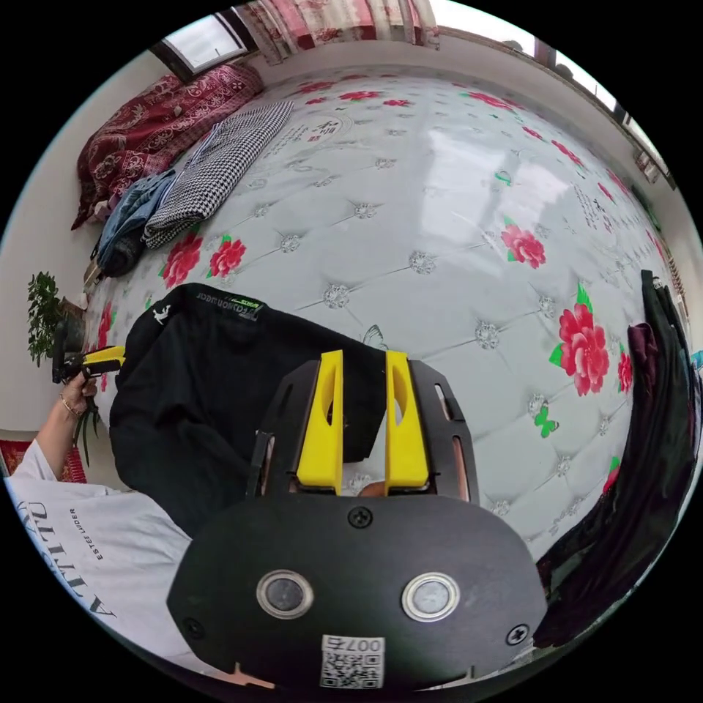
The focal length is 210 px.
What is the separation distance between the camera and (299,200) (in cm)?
26.1

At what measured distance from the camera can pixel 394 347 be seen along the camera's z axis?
215 millimetres

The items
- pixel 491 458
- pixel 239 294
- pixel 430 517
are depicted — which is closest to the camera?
pixel 430 517

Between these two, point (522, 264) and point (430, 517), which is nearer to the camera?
point (430, 517)

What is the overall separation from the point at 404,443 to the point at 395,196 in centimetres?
31.3

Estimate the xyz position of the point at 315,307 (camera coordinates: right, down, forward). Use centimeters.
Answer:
(-4.3, -6.3, 23.5)

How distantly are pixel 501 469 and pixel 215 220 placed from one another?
60.4cm

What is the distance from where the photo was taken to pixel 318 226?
248mm

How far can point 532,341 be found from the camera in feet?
0.619

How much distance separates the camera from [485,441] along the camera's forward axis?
188mm

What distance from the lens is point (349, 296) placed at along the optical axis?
0.229 meters

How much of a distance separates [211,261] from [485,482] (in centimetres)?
50.8

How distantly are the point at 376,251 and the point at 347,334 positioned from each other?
11.0 cm

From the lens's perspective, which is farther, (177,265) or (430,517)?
(177,265)

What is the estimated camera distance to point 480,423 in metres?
0.191

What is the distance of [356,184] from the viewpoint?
9.76 inches

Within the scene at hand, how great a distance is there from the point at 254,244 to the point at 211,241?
0.118m

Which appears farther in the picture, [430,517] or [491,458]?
[491,458]

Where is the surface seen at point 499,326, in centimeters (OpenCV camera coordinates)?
(16.6, -3.8, 19.7)

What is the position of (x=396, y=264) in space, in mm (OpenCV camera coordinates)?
(51, -113, 224)

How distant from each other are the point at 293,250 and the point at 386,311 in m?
0.154

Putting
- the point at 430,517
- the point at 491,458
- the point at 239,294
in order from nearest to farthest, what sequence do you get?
the point at 430,517
the point at 491,458
the point at 239,294

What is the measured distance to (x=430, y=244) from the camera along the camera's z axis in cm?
22.0
